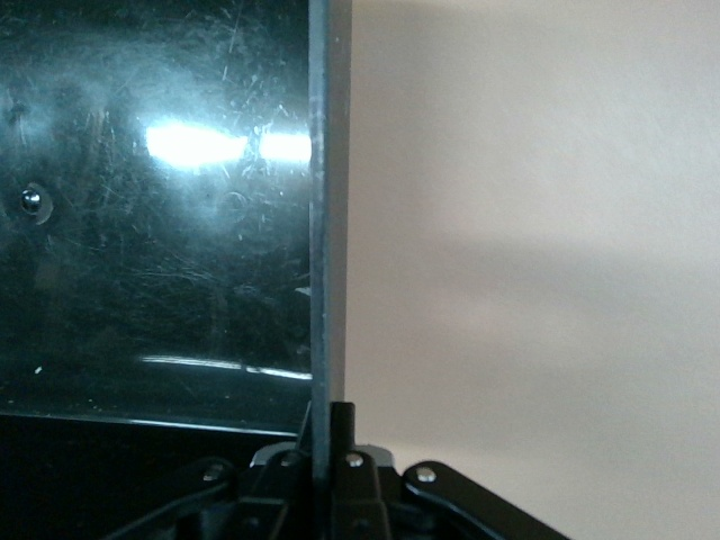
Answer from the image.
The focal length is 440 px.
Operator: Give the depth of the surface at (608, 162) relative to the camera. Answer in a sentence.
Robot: It's roughly 23.5 centimeters from the lens.
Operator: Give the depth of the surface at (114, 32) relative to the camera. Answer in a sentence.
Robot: It's roughly 19.0 centimeters from the lens.
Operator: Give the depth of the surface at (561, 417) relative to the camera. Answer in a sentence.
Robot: It's roughly 27.1 centimeters from the lens.
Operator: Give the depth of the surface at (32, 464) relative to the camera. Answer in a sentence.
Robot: It's roughly 20.4 centimeters from the lens.
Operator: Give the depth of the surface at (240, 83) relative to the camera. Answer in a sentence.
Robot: It's roughly 19.1 centimeters from the lens.
